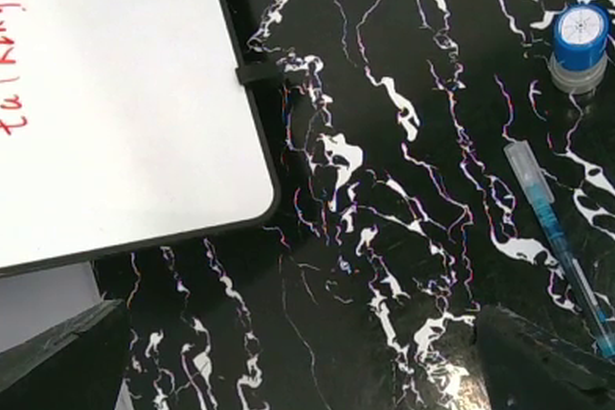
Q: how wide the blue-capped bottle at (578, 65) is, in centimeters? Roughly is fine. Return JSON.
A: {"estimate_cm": 3}
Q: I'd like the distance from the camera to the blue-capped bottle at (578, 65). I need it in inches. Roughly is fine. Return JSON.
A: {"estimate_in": 14}
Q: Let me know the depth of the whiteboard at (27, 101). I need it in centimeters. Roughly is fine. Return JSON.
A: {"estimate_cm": 41}
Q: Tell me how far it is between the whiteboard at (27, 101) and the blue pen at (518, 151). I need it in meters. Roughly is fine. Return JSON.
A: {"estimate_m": 0.32}
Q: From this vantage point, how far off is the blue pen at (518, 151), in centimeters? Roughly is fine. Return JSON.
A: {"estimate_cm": 39}
